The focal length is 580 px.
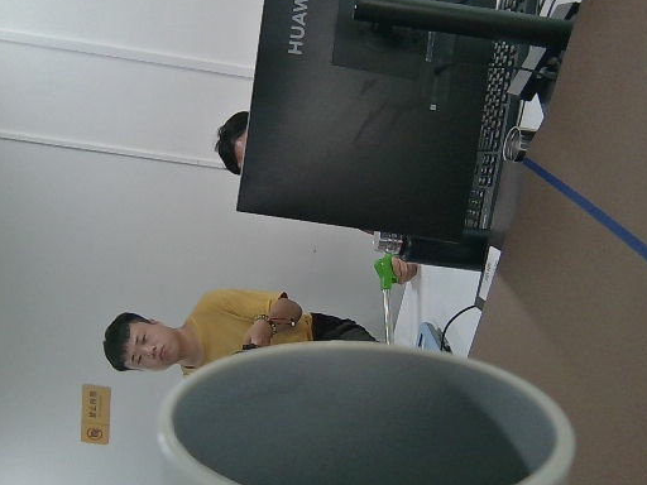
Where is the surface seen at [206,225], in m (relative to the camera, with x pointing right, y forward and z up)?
(-0.559, 2.774, 0.082)

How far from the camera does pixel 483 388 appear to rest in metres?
0.139

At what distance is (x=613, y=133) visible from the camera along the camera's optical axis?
0.555 m

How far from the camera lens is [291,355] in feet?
0.503

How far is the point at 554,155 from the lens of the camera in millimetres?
658

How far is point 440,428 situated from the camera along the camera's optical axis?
148mm

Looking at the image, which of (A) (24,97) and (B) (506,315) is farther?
(A) (24,97)

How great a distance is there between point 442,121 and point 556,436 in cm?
72.5

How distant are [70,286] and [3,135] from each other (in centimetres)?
77.2

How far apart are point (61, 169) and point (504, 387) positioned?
281.1 cm

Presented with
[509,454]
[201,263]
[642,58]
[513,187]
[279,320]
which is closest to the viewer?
[509,454]

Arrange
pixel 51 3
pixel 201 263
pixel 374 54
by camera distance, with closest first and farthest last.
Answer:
1. pixel 374 54
2. pixel 51 3
3. pixel 201 263

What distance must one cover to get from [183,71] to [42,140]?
72.1cm

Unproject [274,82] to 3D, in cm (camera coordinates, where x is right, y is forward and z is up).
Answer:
(-6.4, 76.6, 21.0)

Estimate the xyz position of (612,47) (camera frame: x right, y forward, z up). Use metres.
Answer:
(0.279, 0.575, 0.189)

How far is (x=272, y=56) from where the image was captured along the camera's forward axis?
0.765 metres

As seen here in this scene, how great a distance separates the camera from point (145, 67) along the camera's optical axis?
2.487 meters

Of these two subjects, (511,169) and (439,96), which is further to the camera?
(511,169)

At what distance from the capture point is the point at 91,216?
271.7 cm

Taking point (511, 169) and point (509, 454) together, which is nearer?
point (509, 454)

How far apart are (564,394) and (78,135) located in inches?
97.88

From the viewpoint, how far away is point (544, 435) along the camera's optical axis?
0.124 metres

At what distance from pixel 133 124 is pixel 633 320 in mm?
2434
